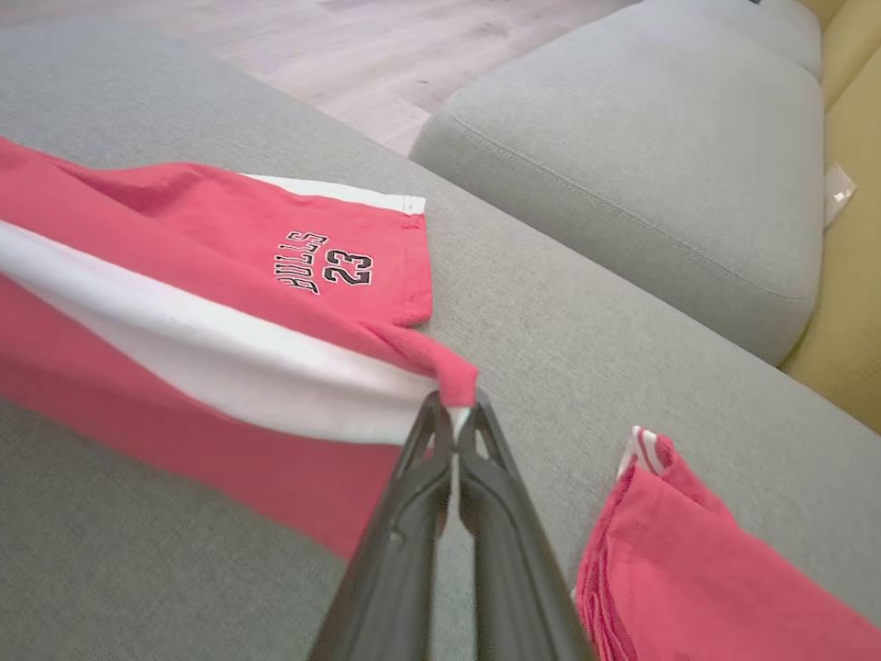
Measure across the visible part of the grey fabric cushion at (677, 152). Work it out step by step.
Physical span ~ 50.4 cm
Edge pixels: (515, 60), (820, 234)
Apparent span = sqrt((820 - 515)**2 + (234 - 60)**2) = 351 px
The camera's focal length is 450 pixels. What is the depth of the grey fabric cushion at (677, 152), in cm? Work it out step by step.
Distance from the camera = focal length * physical span / apparent span = 450 * 50.4 / 351 = 64.6 cm
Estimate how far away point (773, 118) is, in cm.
77.5
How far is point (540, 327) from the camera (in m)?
0.32
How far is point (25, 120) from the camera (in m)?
0.34
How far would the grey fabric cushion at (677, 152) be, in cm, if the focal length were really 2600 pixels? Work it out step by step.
Distance from the camera = focal length * physical span / apparent span = 2600 * 50.4 / 351 = 373.3 cm
